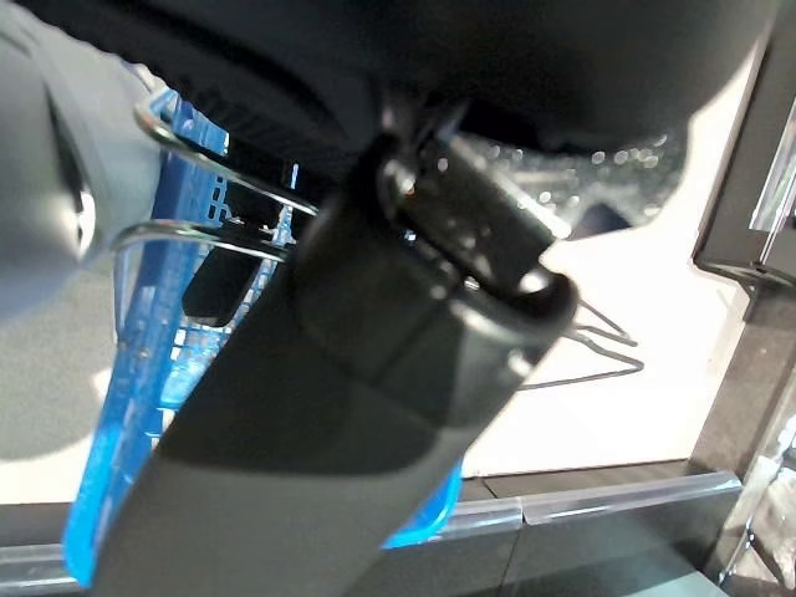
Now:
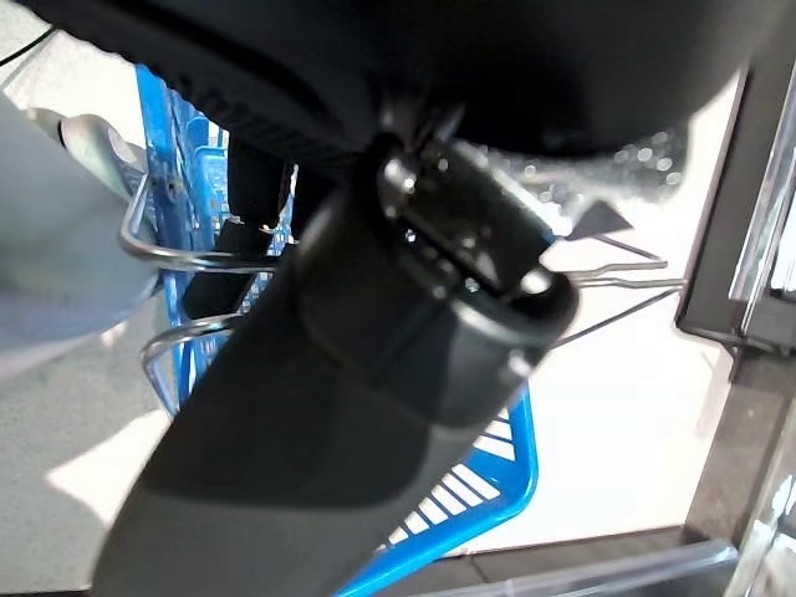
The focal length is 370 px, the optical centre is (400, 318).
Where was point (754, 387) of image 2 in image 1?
[769, 325]
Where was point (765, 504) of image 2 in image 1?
[771, 438]
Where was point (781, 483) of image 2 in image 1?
[788, 419]
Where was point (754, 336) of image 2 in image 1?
[773, 269]
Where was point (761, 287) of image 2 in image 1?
[784, 216]
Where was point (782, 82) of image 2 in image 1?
out of view
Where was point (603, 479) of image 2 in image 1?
[611, 411]
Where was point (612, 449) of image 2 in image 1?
[621, 383]
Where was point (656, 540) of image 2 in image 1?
[660, 470]
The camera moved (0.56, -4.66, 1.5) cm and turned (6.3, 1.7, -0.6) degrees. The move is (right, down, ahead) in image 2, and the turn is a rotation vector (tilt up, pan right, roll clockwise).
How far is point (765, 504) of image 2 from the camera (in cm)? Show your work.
Same point in image 1: (771, 438)
Lens distortion: too large to triangulate
Depth by eye ≈ 95.6 cm
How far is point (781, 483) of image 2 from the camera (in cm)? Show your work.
Same point in image 1: (788, 419)
Lens distortion: too large to triangulate
Depth by eye ≈ 98.8 cm
